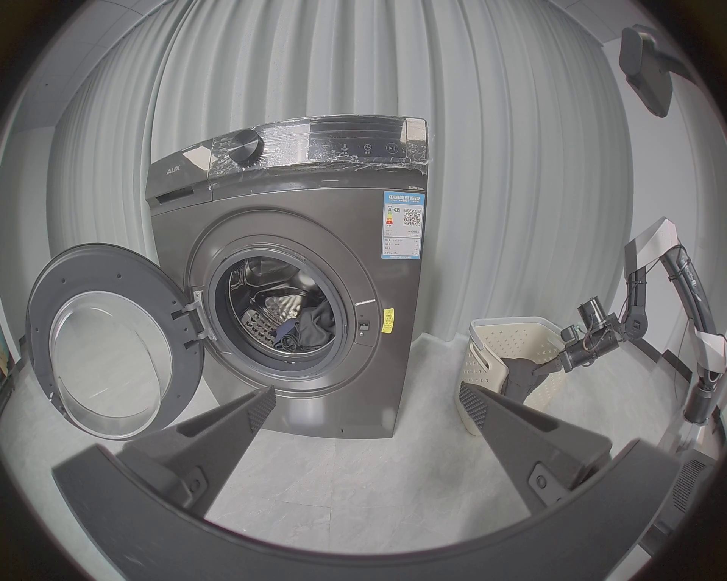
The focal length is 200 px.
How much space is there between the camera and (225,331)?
0.412 meters

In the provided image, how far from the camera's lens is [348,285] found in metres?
0.359

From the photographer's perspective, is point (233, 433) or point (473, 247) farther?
point (473, 247)

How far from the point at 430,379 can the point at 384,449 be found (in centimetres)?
38.6

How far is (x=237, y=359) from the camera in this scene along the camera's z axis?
436 millimetres

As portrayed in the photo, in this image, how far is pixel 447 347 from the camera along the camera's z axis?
103.0cm

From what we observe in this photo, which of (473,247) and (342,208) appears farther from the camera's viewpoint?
(473,247)

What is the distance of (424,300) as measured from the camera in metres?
1.002

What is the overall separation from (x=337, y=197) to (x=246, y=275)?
0.555m

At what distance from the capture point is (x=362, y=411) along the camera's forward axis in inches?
19.15

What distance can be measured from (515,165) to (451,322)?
0.865 m

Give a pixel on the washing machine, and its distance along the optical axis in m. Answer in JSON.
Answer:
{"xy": [303, 226], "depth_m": 0.318}

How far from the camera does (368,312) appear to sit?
37.5cm

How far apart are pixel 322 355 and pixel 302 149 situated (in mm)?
447

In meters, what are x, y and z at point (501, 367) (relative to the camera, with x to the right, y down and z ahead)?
(0.361, 0.204, 0.425)

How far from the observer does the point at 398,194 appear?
0.288 metres

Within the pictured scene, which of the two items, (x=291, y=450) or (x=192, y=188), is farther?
(x=291, y=450)

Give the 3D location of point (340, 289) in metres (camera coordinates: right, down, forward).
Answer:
(-0.042, 0.000, 0.362)
